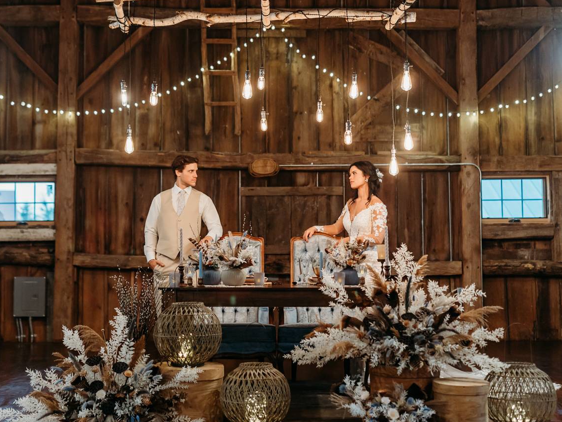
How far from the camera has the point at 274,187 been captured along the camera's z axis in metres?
8.01

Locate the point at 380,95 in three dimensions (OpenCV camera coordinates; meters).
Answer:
(1.12, -1.30, 8.11)

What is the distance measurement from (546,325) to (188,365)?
17.5ft

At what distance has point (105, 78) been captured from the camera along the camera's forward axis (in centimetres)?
817

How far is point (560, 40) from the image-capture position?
8.23 meters

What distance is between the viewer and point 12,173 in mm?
8040

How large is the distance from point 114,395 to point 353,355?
1.29 metres

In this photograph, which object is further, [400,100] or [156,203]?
[400,100]

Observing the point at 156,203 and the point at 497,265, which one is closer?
the point at 156,203

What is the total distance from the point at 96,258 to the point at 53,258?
0.50m

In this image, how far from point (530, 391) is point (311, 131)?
476 centimetres

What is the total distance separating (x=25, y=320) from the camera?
8.08 metres

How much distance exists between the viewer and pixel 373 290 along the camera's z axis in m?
3.89

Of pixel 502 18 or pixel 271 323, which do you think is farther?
pixel 502 18

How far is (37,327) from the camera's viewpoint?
8.07 metres

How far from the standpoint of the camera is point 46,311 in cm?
802

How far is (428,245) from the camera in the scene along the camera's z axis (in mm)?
8114

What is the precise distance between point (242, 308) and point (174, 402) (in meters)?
1.81

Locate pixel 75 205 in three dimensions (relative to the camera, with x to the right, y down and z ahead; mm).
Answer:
(-2287, -58, 7984)

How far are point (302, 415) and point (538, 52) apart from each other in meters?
5.66

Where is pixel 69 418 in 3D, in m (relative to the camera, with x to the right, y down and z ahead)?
(-1.15, 1.12, 3.93)
